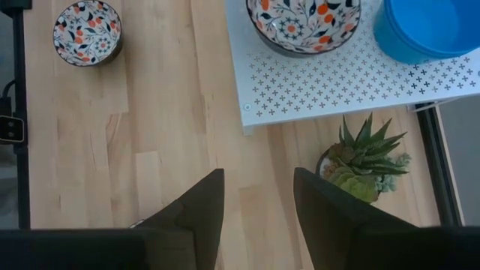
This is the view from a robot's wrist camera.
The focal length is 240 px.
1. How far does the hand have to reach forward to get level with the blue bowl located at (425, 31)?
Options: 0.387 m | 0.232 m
0.232 m
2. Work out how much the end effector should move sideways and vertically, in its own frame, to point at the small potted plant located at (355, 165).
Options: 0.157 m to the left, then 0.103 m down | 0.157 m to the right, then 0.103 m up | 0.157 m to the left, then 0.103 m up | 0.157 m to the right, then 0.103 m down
0.157 m to the right, then 0.103 m down
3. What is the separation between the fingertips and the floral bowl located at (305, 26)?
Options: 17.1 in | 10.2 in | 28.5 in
10.2 in
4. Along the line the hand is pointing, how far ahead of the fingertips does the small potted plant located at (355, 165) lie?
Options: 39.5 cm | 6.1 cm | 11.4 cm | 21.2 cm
21.2 cm
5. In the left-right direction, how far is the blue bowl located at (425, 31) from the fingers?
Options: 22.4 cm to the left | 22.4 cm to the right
22.4 cm to the right
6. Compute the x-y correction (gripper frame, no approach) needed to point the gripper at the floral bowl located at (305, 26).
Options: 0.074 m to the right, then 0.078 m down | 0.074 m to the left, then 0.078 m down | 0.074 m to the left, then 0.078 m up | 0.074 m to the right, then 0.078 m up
0.074 m to the right, then 0.078 m up
